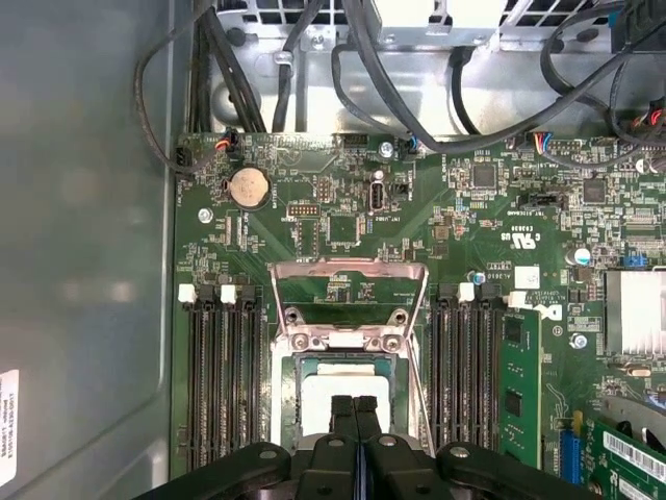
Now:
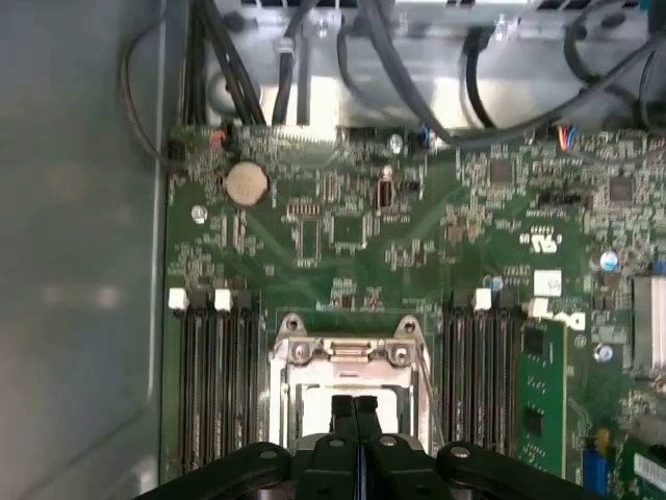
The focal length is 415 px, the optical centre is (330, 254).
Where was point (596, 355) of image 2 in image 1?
[572, 343]
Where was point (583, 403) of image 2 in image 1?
[560, 387]
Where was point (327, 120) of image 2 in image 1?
[323, 127]
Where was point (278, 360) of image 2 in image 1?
[279, 350]
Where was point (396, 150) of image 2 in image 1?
[387, 155]
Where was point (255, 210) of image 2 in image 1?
[257, 211]
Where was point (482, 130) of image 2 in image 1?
[466, 136]
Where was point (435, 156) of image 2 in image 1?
[423, 161]
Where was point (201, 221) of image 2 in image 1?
[207, 221]
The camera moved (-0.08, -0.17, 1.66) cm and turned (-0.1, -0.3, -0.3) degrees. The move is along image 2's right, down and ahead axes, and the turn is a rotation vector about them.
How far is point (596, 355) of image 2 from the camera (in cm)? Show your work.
In image 1: (572, 343)
Lens distortion: small
Without the rotation = (572, 343) rotated by (0.1, 0.3, 0.3) degrees = (574, 344)
Shift in x = 574 - 596 = -22 px
Pixels from centre = 574 - 330 = 244 px
Depth = (focal length * move right - pixels from centre * move ahead) / shift = (415 * (-0.08) - 244 * 1.66) / (-22) = (-33.2 - 405.04) / (-22) = -438.24 / (-22) = 19.9 cm
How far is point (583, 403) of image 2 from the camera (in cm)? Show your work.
In image 1: (560, 387)
Lens distortion: small
Without the rotation = (560, 387) rotated by (0.1, 0.3, 0.3) degrees = (562, 388)
Shift in x = 562 - 583 = -21 px
Pixels from centre = 562 - 330 = 232 px
Depth = (focal length * move right - pixels from centre * move ahead) / shift = (415 * (-0.08) - 232 * 1.66) / (-21) = (-33.2 - 385.12) / (-21) = -418.32 / (-21) = 19.9 cm
